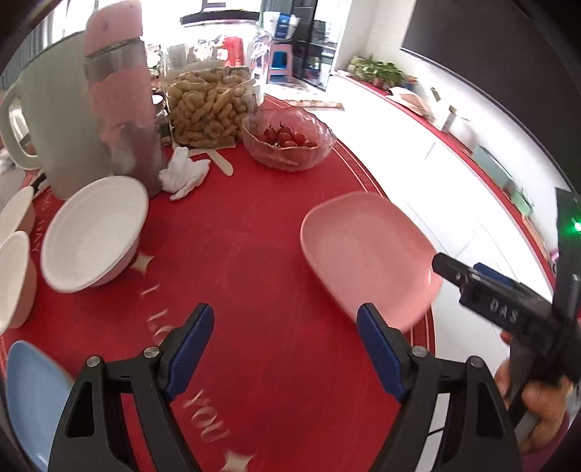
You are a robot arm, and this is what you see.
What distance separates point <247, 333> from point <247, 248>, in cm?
7.9 cm
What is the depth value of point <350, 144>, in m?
1.235 m
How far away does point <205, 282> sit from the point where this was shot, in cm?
18.1 cm
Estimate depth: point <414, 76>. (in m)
1.071 m
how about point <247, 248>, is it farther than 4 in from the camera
yes
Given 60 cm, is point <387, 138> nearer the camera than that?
no
